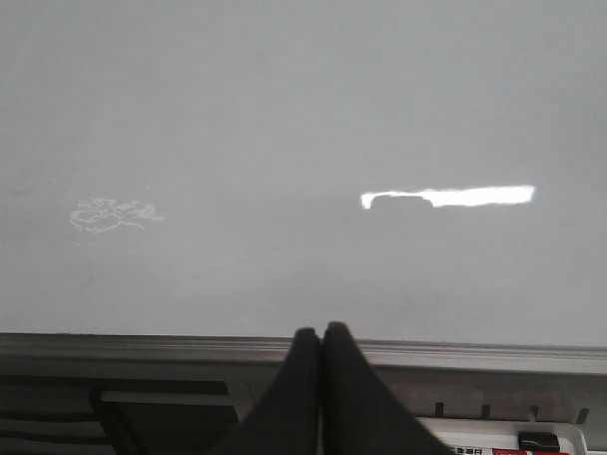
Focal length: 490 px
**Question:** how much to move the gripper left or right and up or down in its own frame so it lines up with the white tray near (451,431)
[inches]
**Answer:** 4.7 in to the right / 10.1 in down.

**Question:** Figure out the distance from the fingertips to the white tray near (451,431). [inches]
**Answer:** 14.9 in.

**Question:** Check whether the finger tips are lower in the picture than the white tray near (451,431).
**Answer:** No.

